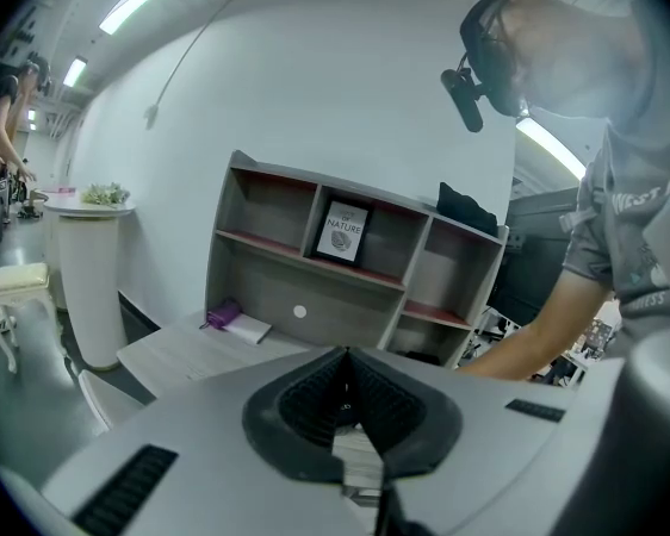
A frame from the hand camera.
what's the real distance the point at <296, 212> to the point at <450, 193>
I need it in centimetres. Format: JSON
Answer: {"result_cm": 49.7}
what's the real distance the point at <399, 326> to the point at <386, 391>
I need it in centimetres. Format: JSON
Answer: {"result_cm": 60.8}
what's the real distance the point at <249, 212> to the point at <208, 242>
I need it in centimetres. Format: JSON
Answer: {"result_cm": 25.4}
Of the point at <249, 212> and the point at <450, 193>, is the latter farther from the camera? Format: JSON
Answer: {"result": false}
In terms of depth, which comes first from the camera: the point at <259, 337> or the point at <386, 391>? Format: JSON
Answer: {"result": "point at <386, 391>"}
